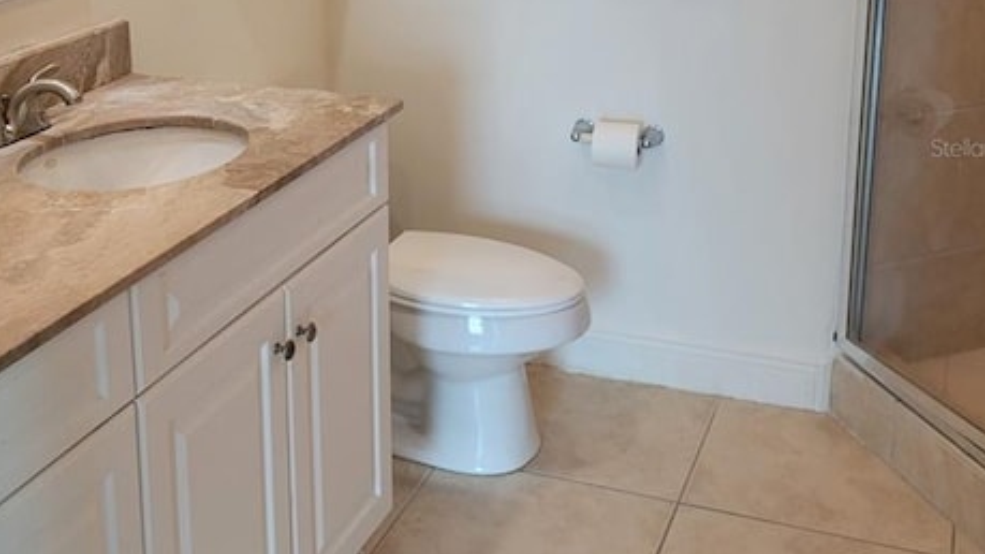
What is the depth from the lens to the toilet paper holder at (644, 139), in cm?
314.7
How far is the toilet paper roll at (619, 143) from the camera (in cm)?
308.4
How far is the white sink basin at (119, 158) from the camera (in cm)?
228.5
